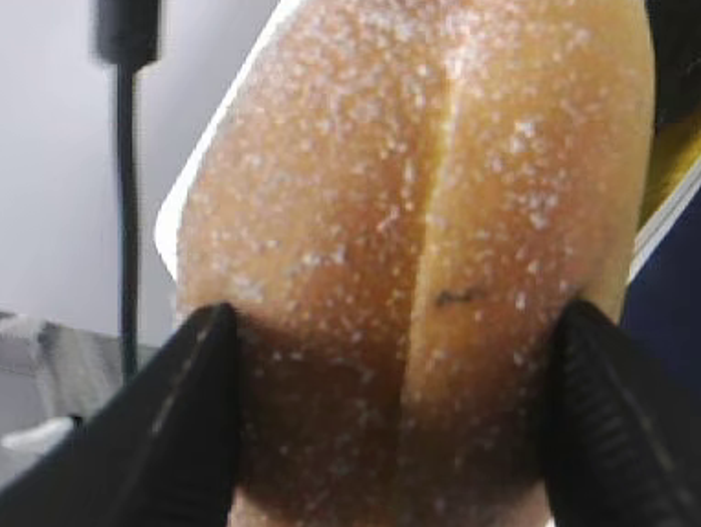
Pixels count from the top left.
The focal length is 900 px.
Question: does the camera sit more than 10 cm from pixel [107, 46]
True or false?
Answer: True

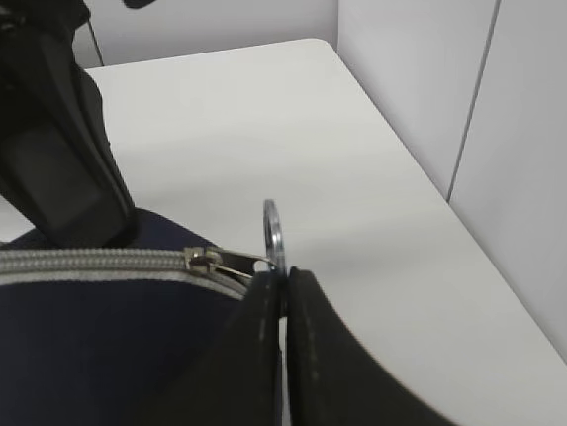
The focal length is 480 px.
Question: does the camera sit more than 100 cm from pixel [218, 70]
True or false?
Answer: False

